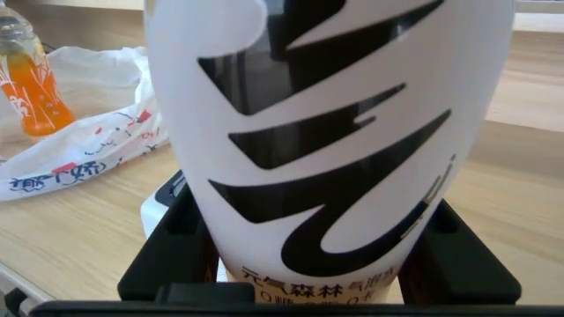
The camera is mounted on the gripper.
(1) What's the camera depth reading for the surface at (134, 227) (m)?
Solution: 0.30 m
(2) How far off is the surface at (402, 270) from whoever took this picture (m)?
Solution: 0.09 m
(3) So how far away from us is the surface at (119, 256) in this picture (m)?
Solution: 0.27 m
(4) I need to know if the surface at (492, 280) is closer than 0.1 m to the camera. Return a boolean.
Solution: true
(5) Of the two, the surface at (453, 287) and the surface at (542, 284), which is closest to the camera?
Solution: the surface at (453, 287)
